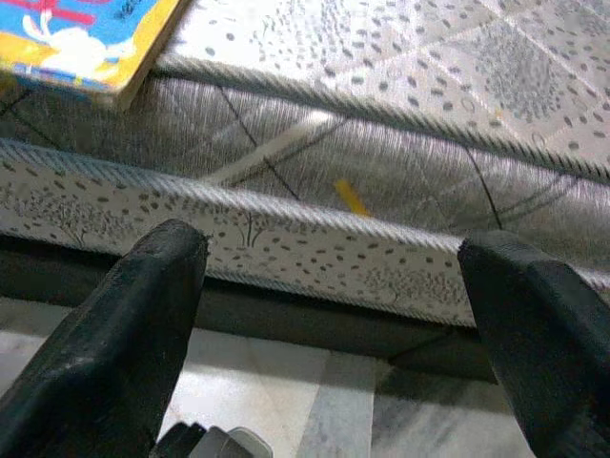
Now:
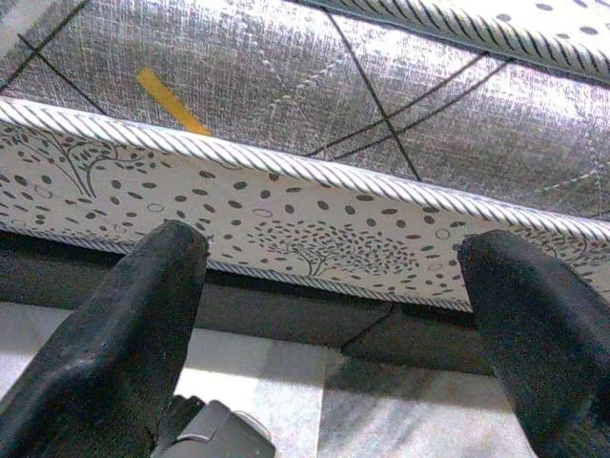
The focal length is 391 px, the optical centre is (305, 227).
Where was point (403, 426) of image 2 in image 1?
[442, 428]
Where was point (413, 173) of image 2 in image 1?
hidden
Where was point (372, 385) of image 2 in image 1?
[414, 391]
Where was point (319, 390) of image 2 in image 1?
[371, 395]
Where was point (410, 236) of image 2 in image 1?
hidden
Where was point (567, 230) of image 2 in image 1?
out of view
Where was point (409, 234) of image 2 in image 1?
hidden
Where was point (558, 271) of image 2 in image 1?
on the gripper
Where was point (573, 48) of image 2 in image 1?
out of view
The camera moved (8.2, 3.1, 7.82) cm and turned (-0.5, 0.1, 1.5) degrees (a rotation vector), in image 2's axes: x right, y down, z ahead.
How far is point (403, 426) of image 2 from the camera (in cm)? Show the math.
Match in image 1: (442, 428)
Lens distortion: small
With the camera's turn undone = (442, 428) rotated by (0.5, -0.1, -1.5) degrees = (446, 420)
Shift in x = 446 - 403 = 43 px
Pixels from centre = 446 - 305 = 141 px
Depth = (focal length × move right - pixels from centre × move ahead) / shift = (391 × 8.2 - 141 × 7.82) / 43 = (3206.2 - 1102.62) / 43 = 2103.58 / 43 = 48.9 cm
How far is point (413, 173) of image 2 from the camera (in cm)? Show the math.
Match in image 1: hidden, so can't triangulate
Estimated depth ≈ 17.3 cm
